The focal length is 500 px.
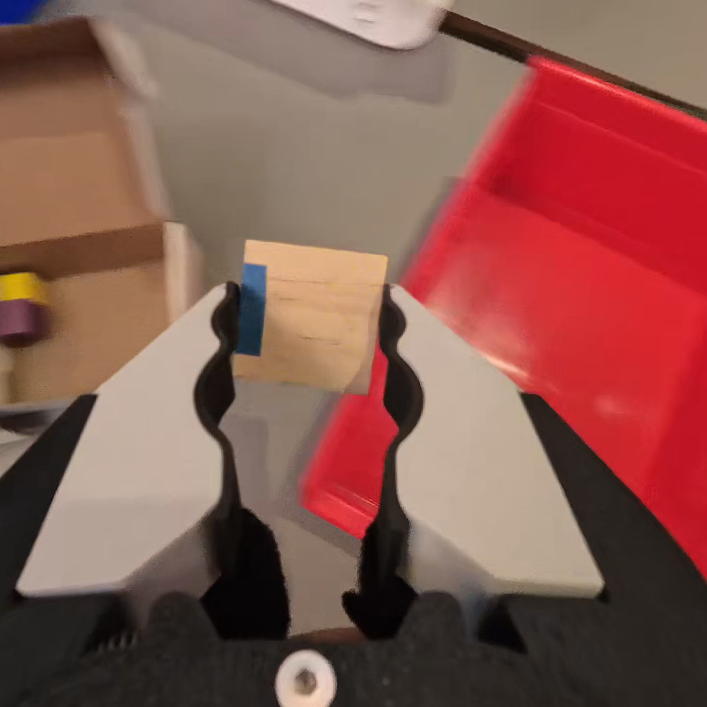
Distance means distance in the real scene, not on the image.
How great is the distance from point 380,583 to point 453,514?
28.3cm

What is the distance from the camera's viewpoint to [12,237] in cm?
30.4

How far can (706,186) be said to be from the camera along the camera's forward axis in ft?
1.06

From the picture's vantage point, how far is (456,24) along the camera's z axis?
1.377ft

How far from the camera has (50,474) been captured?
0.07 meters

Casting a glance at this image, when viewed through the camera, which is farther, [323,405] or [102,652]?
[323,405]

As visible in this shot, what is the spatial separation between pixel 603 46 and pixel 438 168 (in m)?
0.18

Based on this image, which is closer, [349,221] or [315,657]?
[315,657]

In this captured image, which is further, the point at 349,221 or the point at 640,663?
the point at 349,221

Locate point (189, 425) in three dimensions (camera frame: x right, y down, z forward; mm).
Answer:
(-28, 12, 84)

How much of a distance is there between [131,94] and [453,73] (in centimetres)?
26.7

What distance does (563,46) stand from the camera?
0.42 meters

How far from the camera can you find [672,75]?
421 mm

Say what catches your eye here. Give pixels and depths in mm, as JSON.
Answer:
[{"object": "labelled carton", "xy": [321, 315], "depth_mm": 137}, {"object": "red bin", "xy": [621, 324], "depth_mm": 378}]

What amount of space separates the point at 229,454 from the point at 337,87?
1.311ft

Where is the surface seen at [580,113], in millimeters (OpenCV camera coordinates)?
(137, -148, 315)

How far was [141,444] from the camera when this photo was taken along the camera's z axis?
80 millimetres

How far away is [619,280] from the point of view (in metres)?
0.38
